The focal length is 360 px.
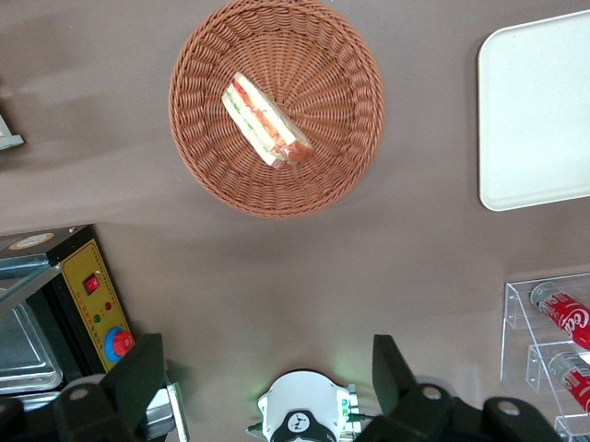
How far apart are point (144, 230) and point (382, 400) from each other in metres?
0.566

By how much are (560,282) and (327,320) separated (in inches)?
16.40

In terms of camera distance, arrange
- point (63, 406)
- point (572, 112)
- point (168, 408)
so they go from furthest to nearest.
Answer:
point (168, 408) → point (572, 112) → point (63, 406)

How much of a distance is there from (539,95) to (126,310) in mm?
777

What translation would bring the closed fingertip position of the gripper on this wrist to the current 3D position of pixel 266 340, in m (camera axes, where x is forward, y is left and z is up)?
(0.528, 0.047, -0.169)

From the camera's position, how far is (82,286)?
1.831ft

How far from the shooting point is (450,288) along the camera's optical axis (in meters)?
0.639

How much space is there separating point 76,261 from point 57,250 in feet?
0.130

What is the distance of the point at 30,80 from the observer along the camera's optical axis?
20.73 inches

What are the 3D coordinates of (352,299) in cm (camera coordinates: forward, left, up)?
(65.2, -10.1, -13.5)

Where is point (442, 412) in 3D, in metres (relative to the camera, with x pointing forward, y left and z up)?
(0.095, -0.039, -0.050)

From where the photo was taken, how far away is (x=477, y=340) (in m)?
0.679

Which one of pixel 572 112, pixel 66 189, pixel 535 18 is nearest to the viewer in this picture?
pixel 535 18

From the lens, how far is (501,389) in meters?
0.721

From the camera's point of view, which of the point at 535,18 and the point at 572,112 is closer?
the point at 535,18

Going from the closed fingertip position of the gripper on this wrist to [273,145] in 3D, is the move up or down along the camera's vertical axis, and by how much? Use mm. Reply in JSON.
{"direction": "up", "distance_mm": 148}

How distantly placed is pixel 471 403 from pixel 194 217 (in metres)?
0.671

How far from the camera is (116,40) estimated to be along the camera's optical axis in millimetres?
504

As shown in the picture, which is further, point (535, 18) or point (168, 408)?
point (168, 408)

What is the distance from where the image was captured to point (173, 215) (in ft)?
1.968

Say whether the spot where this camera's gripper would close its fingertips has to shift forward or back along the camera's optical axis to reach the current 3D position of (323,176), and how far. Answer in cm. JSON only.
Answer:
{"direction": "forward", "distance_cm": 38.4}

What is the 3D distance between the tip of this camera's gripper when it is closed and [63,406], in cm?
8.3

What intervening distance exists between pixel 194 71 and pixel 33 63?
25.0cm

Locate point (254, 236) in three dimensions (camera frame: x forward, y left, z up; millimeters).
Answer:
(610, 72, -18)

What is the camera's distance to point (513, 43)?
1.612 feet

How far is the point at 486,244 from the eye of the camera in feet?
1.986

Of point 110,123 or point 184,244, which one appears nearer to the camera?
point 110,123
